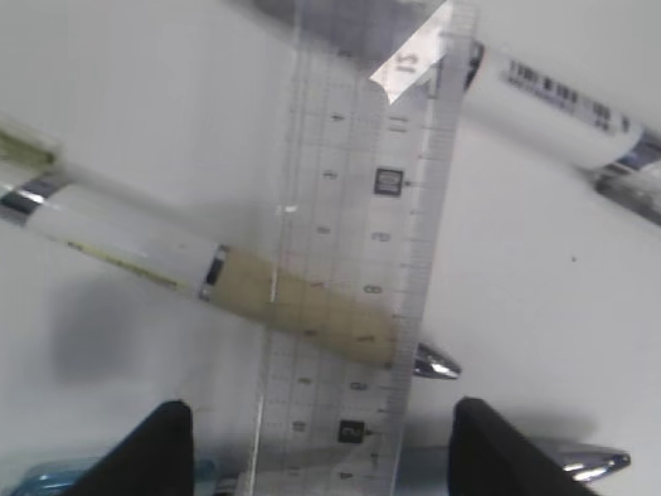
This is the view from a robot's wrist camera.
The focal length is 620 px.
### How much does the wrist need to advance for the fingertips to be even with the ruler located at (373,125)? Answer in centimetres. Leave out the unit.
1.3

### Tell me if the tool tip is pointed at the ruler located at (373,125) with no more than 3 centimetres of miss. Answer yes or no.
No.

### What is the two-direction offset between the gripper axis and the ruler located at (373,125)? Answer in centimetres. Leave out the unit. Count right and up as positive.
(0.9, 5.9)

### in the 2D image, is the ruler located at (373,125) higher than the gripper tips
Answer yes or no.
Yes.

